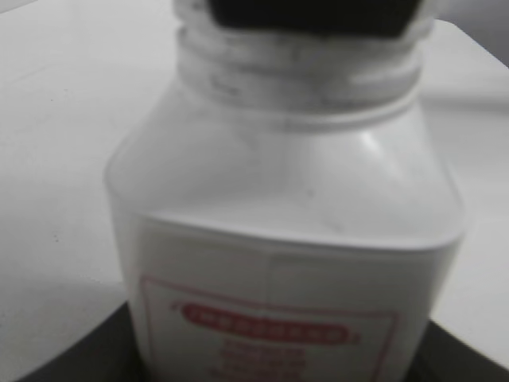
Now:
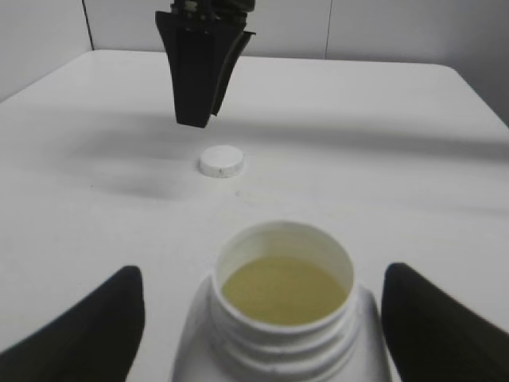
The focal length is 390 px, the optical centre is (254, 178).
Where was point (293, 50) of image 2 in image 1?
out of view
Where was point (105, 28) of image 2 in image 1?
out of view
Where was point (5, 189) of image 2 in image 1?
out of view
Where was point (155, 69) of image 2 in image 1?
out of view
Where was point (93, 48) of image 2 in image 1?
out of view
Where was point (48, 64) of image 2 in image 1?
out of view
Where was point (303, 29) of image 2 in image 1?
out of view
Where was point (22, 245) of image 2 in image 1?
out of view
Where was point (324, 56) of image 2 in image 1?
out of view
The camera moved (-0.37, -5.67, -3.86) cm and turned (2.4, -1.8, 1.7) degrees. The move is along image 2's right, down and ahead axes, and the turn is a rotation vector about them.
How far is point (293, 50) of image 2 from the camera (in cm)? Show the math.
Same point in image 1: out of view, so can't triangulate
Depth ≈ 67.6 cm
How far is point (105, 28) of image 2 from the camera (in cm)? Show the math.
Same point in image 1: out of view, so can't triangulate
Depth ≈ 69.5 cm
